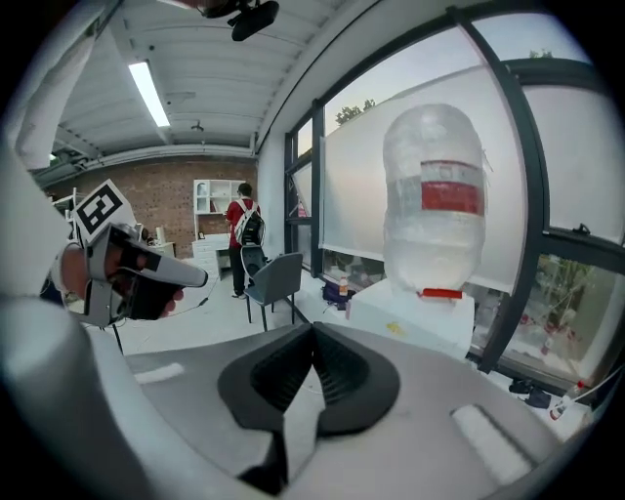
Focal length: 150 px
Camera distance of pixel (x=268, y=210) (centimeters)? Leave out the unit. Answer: 246.7
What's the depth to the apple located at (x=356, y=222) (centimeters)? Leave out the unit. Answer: not visible
